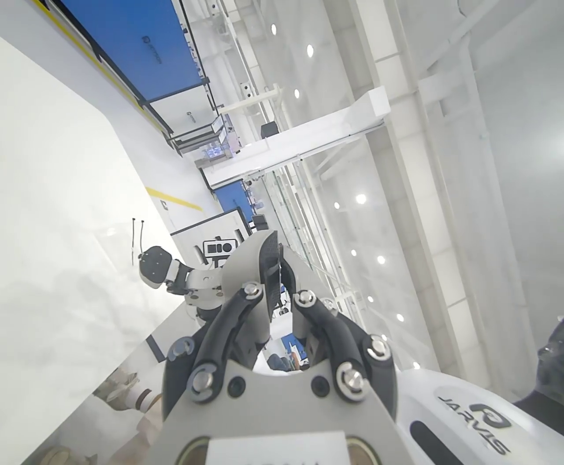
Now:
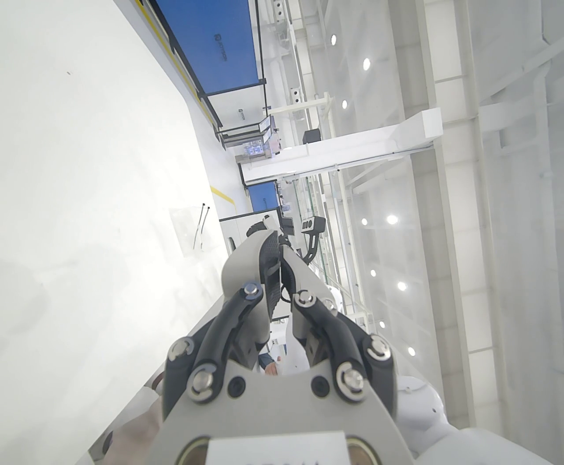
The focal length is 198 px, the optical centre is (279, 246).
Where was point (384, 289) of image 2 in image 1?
[366, 265]
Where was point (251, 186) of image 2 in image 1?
[218, 190]
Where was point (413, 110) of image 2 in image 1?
[360, 91]
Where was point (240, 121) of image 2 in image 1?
[191, 125]
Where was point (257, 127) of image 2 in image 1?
[210, 129]
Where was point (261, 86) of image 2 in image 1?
[205, 85]
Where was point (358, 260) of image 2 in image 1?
[336, 244]
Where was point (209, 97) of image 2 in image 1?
[152, 104]
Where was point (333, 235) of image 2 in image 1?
[310, 224]
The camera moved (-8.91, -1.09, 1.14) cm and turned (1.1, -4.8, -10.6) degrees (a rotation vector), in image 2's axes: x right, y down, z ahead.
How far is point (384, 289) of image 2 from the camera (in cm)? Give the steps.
In image 1: (366, 265)
Lens distortion: small
Corrected for the turn = (366, 265) rotated by (-1.1, 4.8, 10.6) degrees = (381, 288)
Shift in x = 381 - 384 = -3 px, too small to triangulate
Depth ≈ 419.9 cm
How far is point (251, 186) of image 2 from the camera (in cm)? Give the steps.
In image 1: (218, 190)
Lens distortion: small
Corrected for the turn = (218, 190) rotated by (-1.1, 4.8, 10.6) degrees = (247, 187)
Shift in x = 247 - 251 = -4 px, too small to triangulate
Depth ≈ 466.3 cm
